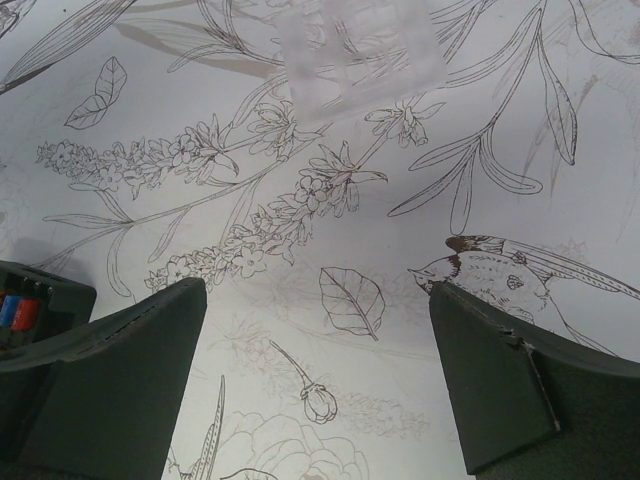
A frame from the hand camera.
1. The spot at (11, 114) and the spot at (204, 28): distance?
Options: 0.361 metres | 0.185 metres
0.185 metres
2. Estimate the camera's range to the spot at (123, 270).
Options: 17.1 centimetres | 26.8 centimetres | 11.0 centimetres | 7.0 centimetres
26.8 centimetres
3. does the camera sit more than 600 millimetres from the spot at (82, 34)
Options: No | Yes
No
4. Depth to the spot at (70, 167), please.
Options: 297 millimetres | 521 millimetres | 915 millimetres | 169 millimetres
297 millimetres
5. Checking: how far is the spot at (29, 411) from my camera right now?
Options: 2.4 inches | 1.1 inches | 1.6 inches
2.4 inches
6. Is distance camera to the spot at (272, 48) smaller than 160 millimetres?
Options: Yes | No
No
